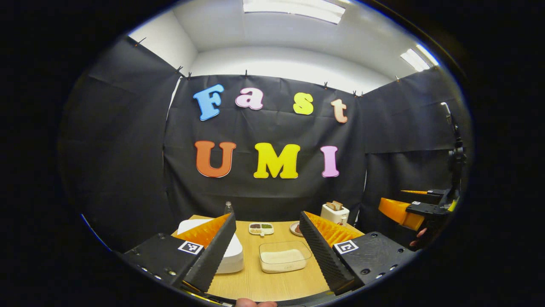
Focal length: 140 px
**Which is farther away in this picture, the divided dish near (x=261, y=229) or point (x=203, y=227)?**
The divided dish near (x=261, y=229).

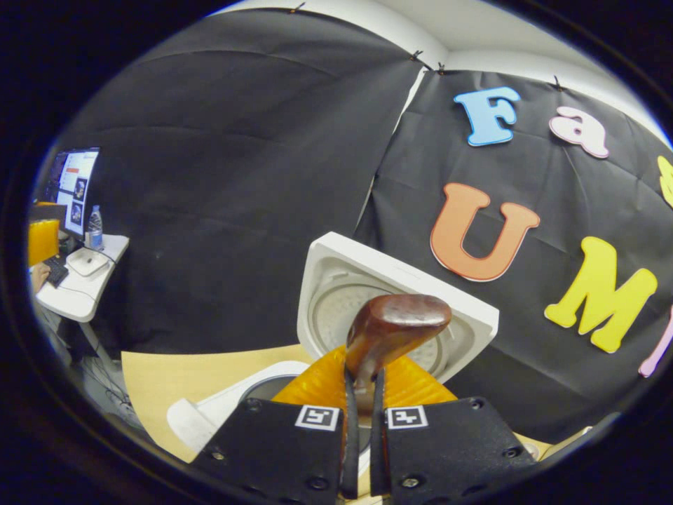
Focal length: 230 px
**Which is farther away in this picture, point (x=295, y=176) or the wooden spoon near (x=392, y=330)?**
Point (x=295, y=176).

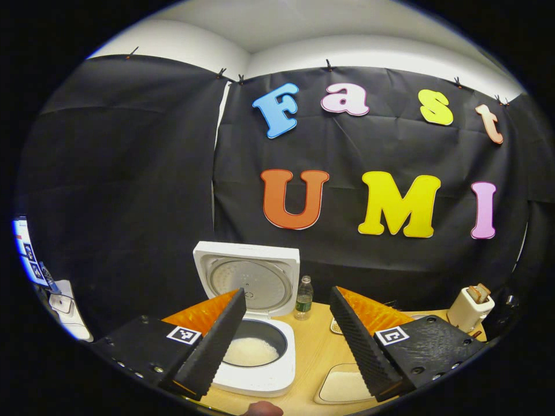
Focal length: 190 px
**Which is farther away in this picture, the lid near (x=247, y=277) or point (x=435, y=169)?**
Point (x=435, y=169).

